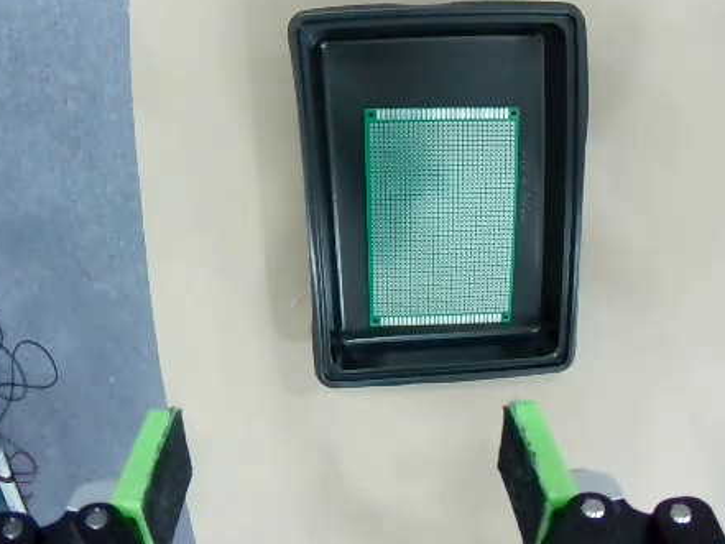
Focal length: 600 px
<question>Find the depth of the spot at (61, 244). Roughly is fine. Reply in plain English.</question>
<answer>The distance from the camera to the spot at (61, 244) is 123cm.</answer>
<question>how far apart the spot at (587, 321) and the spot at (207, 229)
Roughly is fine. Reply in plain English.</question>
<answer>A straight line from the spot at (587, 321) to the spot at (207, 229) would be 22cm long.</answer>
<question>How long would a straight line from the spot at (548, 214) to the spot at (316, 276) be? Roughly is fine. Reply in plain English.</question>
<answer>The Euclidean distance from the spot at (548, 214) to the spot at (316, 276) measures 13cm.</answer>
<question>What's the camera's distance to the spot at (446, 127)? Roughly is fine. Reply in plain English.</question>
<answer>The depth of the spot at (446, 127) is 29cm.</answer>
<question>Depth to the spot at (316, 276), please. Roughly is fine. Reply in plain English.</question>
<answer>From the viewpoint of this photo, the spot at (316, 276) is 29cm away.</answer>
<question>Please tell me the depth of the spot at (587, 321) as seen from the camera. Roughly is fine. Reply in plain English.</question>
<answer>The depth of the spot at (587, 321) is 33cm.</answer>
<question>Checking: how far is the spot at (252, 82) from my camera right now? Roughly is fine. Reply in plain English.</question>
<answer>Along the camera's viewing axis, the spot at (252, 82) is 29cm out.</answer>
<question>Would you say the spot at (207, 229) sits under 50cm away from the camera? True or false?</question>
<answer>True</answer>
